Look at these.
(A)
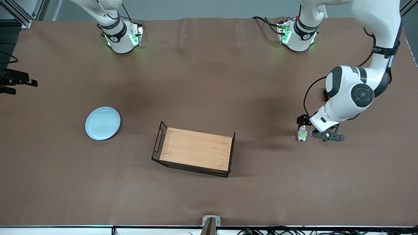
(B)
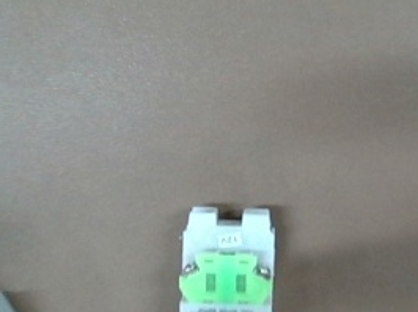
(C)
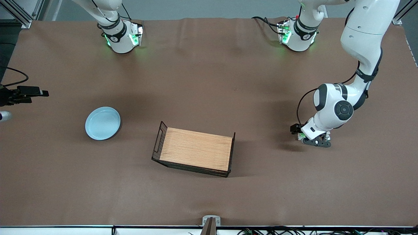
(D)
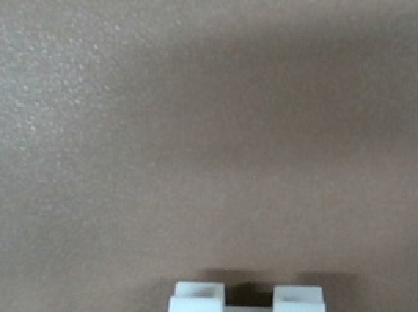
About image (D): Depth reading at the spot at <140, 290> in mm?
145 mm

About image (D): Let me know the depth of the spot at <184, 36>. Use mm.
138 mm

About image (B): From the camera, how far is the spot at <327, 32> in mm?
257 mm

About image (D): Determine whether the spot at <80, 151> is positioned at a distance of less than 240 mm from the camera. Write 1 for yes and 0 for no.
1

